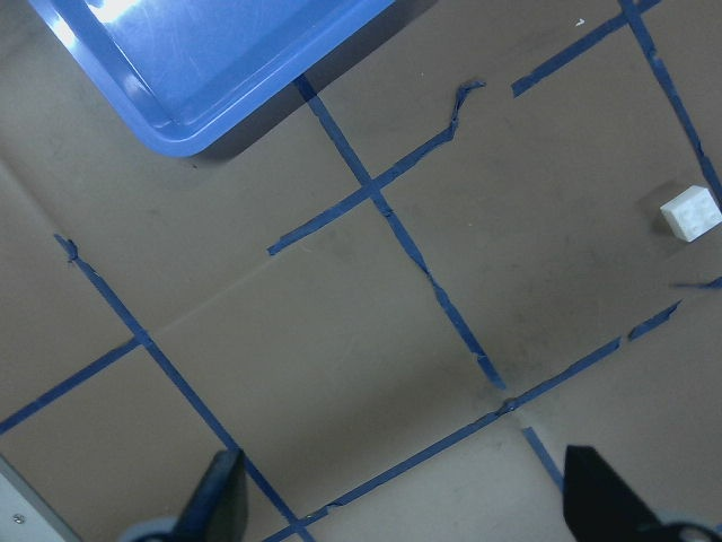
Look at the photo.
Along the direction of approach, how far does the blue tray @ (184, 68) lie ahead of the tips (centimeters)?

27.0

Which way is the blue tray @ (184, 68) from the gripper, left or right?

left

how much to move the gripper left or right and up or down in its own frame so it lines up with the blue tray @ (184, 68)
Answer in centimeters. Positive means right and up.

-15.2, 18.7

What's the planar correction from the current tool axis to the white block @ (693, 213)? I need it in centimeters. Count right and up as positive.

25.0, 7.4

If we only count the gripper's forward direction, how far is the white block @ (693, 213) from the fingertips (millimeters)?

267

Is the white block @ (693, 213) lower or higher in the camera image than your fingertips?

higher

